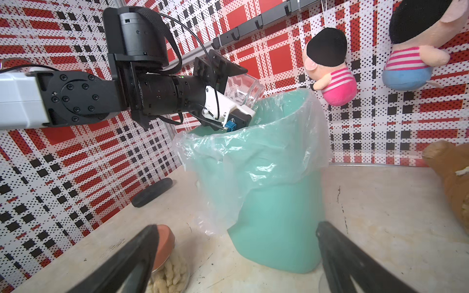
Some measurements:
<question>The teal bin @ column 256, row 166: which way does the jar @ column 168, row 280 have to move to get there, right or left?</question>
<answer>right</answer>
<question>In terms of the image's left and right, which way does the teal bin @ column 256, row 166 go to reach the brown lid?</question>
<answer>left</answer>
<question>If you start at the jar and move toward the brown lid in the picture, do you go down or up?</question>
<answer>up</answer>
